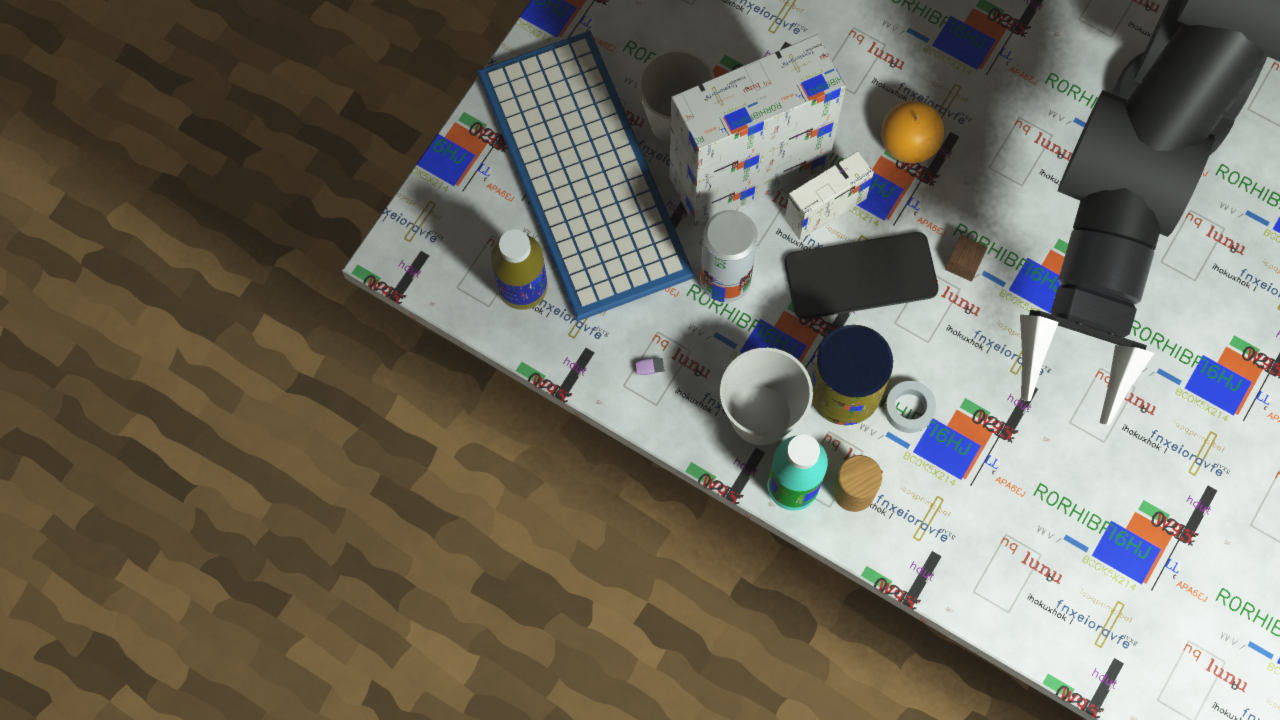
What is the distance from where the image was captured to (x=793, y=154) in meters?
1.961

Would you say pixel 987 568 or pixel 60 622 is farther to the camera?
pixel 60 622

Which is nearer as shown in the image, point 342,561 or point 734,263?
point 734,263

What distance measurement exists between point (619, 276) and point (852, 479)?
0.325m

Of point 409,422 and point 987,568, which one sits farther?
point 409,422

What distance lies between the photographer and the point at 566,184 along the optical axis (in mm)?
2028

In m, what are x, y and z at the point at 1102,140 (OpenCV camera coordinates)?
(0.403, -0.191, 1.685)

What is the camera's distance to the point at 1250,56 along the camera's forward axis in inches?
64.25

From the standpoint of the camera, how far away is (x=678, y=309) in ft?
6.564

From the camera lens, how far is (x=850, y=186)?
6.434 ft

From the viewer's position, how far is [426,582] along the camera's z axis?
9.215 ft

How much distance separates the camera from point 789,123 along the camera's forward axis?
1.877 metres

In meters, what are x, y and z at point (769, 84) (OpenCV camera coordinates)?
(0.124, -0.264, 1.854)

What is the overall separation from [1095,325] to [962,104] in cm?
43.5

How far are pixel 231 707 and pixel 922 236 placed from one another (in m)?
1.308

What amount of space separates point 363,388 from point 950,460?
119.4cm

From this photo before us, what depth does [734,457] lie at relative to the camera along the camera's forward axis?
1.954m
